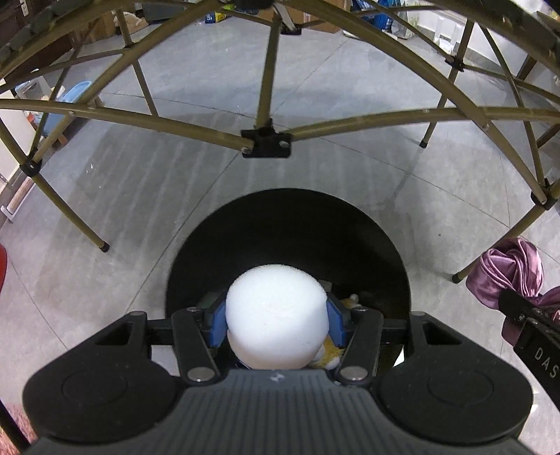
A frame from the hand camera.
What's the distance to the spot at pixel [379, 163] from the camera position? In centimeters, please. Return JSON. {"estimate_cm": 63.6}
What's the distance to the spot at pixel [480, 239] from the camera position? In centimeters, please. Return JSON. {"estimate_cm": 52.7}
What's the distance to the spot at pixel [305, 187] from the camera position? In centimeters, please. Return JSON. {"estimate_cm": 59.8}
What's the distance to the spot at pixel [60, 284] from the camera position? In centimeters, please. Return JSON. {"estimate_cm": 48.4}
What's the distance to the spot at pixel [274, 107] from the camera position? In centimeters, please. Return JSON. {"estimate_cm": 75.2}
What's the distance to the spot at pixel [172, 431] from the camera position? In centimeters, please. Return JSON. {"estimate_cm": 3.8}
